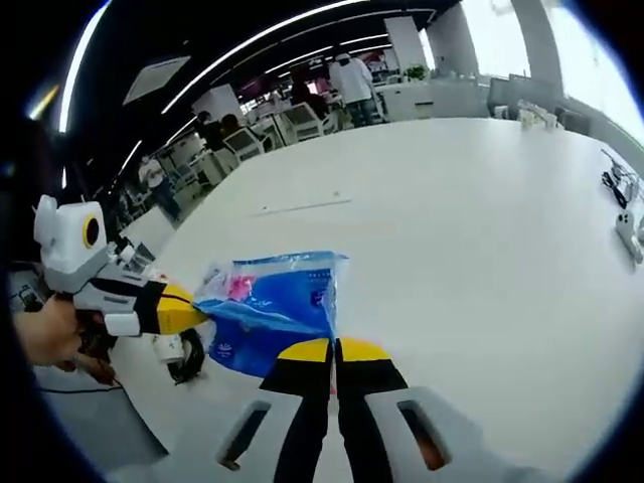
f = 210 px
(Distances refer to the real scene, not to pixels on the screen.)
What distance is there between point (473, 90) and point (273, 326)? Answer: around 221.2 centimeters
Which is farther from the spot the photo was taken from, point (316, 126) or point (273, 326)? Answer: point (316, 126)
Measured from the camera, is point (400, 89) farther than point (474, 316)? Yes or no? Answer: yes
distance from point (326, 206) to point (400, 89)? Answer: around 278.4 centimeters
For this image, determine the depth of point (193, 203). Answer: around 359.3 centimeters
